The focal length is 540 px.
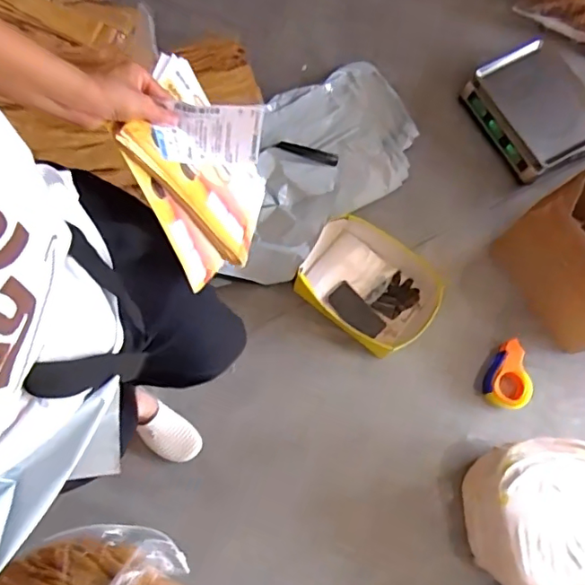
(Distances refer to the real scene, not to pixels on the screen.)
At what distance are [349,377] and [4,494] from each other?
0.987m

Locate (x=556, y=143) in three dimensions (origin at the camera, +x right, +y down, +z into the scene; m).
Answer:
(0.679, -0.384, 1.399)

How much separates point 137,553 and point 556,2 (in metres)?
1.698

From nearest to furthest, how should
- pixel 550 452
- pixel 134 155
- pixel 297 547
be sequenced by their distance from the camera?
pixel 134 155 → pixel 550 452 → pixel 297 547

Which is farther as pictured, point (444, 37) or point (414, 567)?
point (444, 37)

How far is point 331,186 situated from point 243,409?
613mm

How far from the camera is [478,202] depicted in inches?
58.39

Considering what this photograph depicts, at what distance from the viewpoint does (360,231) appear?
1.387m

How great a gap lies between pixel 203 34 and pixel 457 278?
3.223ft

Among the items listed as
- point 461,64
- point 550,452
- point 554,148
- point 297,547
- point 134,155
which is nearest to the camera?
point 134,155

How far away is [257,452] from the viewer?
131.3 cm

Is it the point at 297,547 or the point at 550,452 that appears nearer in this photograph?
the point at 550,452

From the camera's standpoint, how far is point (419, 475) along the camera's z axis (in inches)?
50.27

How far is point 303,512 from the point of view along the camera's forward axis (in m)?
1.261

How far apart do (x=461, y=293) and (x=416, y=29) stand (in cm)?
82.5

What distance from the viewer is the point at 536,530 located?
1.069 metres

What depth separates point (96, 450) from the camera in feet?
1.955

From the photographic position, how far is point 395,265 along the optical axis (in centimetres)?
138.6

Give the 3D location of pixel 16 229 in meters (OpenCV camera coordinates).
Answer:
(-0.144, -0.033, 0.281)

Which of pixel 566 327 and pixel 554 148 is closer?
pixel 566 327

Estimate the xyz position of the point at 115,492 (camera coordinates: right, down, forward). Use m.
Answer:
(-0.397, 0.447, 1.214)

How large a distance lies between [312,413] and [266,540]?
0.307 metres

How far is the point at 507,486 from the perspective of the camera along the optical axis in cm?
109.3
